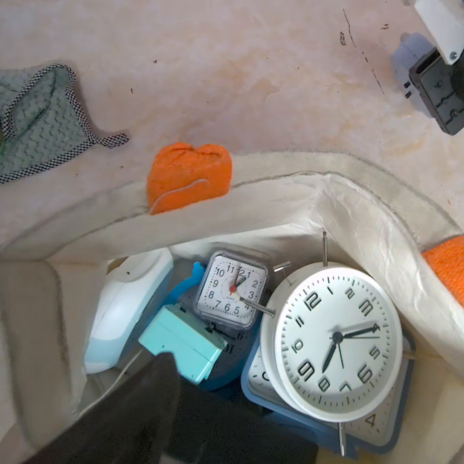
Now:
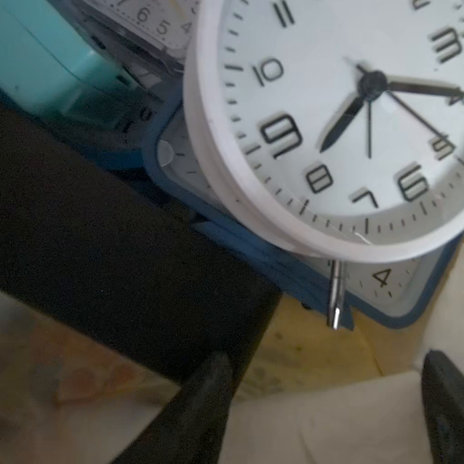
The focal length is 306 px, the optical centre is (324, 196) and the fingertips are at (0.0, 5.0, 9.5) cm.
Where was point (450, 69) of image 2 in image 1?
[370, 316]
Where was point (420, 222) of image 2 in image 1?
[371, 392]
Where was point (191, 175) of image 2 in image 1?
[262, 387]
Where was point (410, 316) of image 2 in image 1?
[390, 442]
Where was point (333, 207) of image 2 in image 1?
[332, 396]
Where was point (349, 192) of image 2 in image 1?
[338, 386]
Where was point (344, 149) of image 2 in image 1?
[332, 368]
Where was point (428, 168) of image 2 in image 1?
[370, 364]
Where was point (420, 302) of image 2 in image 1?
[395, 432]
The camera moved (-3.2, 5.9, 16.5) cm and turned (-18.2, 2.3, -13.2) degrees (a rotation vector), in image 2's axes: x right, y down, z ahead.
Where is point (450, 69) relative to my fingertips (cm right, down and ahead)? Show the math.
Same point in image 1: (370, 316)
Lens distortion: small, but non-square pixels can throw off triangulation
Depth ≈ 10.4 cm
Right of the camera ≈ 4.3 cm
Down from the camera ≈ -4.0 cm
From the fingertips = (right, down, depth) - fingertips = (4.3, -4.0, 10.4) - (0.0, 5.0, 9.5) = (4.3, -9.0, 0.9) cm
Between the fingers? no
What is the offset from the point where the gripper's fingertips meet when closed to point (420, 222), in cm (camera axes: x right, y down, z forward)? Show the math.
Same point in image 1: (371, 392)
Lens distortion: small
Without the rotation = (371, 392) rotated by (18.2, -2.3, 13.2) degrees = (324, 278)
Disparity in x = 324 - 420 = -96 px
Pixels from centre = 324 - 324 = 0 px
Depth = (focal length · move right - pixels from centre · move ahead) / disparity = (306 · (-3.2) - 0 · 16.5) / (-96) = (-979.2 - 0) / (-96) = -979.2 / (-96) = 10.2 cm
Right of the camera = (x - centre x) · depth / focal length = (420 - 324) · 10.2 / 306 = 3.2 cm
Down from the camera = (y - centre y) · depth / focal length = (222 - 196) · 10.2 / 306 = 0.9 cm
From the fingertips = (right, down, depth) - fingertips = (3.2, 0.9, 10.2) - (0.0, 5.0, 9.5) = (3.2, -4.1, 0.7) cm
Between the fingers? no
